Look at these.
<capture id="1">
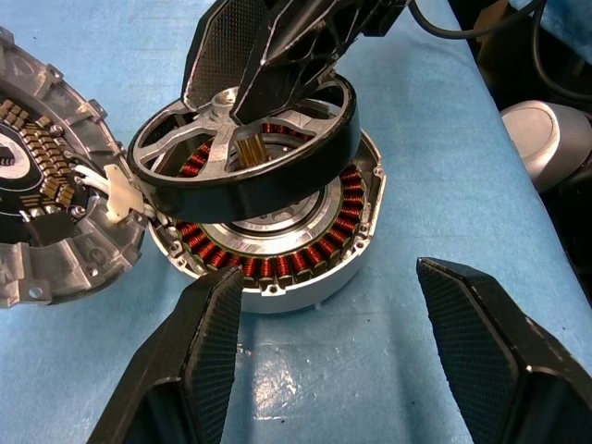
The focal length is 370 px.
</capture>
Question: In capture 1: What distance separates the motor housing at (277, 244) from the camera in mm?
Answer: 126 mm

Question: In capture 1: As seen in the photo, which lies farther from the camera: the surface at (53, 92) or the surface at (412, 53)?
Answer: the surface at (412, 53)

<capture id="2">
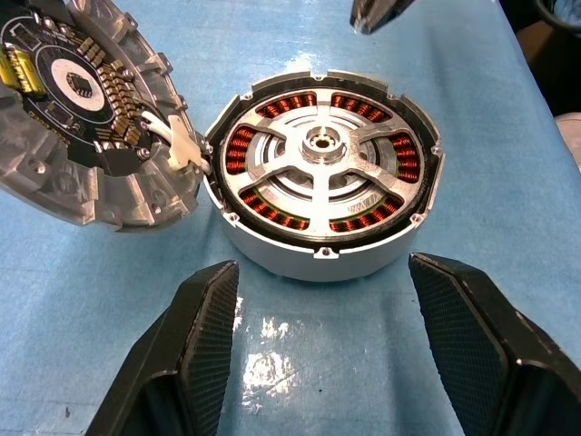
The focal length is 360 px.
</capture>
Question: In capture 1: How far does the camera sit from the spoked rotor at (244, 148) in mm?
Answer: 118 mm

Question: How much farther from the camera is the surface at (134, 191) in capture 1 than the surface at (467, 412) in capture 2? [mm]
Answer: 46 mm

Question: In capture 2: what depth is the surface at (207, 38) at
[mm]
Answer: 208 mm

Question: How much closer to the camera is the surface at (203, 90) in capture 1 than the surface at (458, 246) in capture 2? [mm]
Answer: 36 mm

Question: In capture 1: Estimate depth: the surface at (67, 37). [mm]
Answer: 213 mm

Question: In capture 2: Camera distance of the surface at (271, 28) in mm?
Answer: 216 mm

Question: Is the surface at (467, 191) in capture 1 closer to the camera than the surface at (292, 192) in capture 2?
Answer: no

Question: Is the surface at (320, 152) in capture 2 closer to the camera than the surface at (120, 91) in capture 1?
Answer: yes

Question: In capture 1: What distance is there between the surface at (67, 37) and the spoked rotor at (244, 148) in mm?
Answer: 176 mm

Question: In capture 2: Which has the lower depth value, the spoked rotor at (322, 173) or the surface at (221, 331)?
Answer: the surface at (221, 331)

